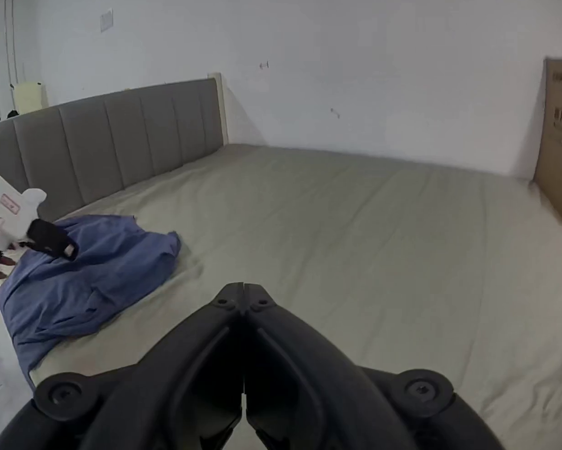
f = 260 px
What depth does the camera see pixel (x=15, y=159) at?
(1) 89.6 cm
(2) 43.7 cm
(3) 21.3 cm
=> 2
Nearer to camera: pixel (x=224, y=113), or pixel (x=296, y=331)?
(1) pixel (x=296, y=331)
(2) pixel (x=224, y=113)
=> 1
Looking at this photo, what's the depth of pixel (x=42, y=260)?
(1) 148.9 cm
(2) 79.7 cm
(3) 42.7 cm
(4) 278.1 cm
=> 3
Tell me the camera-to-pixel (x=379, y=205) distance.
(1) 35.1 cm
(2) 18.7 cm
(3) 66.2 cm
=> 3
